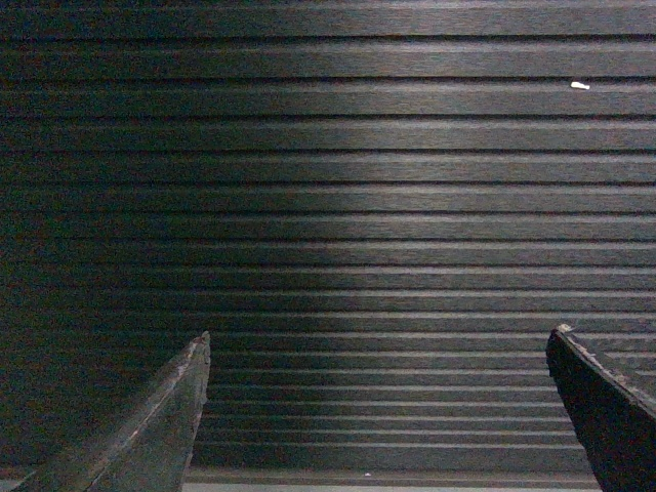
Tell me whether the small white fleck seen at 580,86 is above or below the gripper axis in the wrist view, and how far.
up by 3.2 cm
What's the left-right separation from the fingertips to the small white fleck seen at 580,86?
right by 13.7 cm
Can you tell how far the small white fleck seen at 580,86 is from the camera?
approximately 25.5 cm
